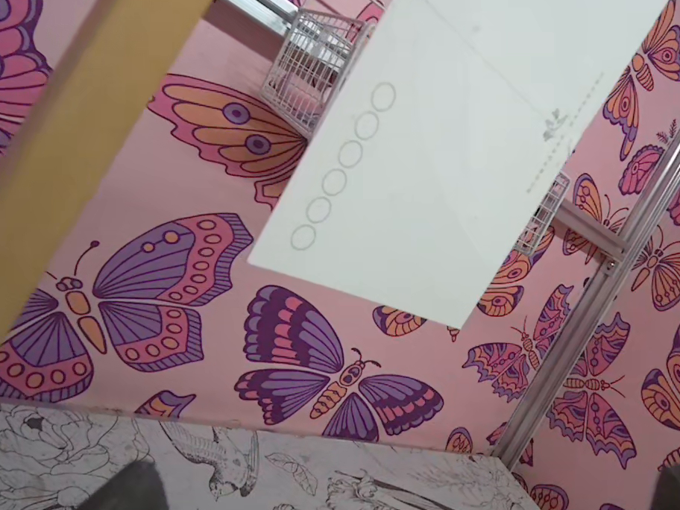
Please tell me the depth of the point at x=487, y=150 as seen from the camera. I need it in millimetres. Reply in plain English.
Approximately 153 millimeters.
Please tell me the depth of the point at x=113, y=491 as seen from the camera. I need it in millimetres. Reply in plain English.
Approximately 94 millimeters.
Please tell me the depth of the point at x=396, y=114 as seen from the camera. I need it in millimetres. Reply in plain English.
Approximately 135 millimeters.
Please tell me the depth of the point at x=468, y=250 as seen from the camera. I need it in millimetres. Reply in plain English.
Approximately 170 millimeters.
